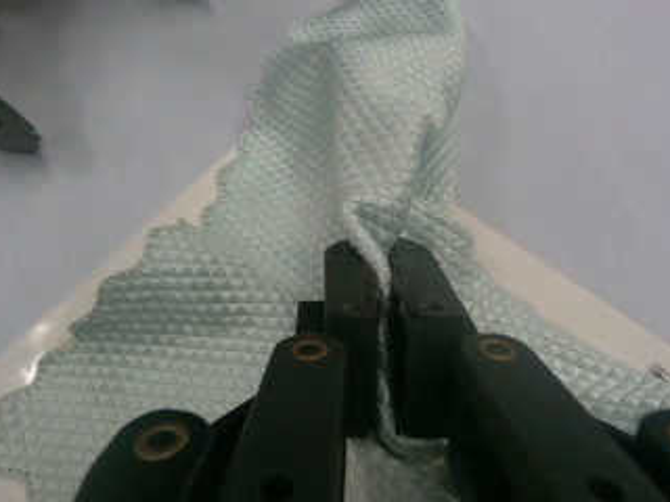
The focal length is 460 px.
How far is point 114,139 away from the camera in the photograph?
0.534 feet

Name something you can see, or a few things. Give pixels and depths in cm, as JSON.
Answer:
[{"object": "book", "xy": [562, 302], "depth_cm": 12.9}, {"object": "pale green quilted cloth", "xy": [237, 346], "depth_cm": 9.7}]

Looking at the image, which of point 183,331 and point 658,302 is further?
point 658,302

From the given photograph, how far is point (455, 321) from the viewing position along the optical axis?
7.1 centimetres

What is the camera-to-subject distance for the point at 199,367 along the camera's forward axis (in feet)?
0.315

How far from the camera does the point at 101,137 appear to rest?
16.3 centimetres

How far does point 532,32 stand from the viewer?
0.178 meters

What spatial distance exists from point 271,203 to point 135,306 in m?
0.042

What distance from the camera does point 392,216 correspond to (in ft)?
0.309

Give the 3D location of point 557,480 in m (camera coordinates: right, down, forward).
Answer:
(0.022, 0.023, 0.046)

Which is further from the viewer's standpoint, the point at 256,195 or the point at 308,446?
the point at 256,195

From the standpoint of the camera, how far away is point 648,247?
0.135 metres

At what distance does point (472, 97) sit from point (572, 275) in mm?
73

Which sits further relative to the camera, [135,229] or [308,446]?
[135,229]

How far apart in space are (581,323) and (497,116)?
0.076 m

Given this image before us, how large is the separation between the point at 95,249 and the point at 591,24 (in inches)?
7.93

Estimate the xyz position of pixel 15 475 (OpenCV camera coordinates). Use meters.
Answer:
(-0.064, 0.045, 0.090)

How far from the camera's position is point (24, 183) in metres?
0.156
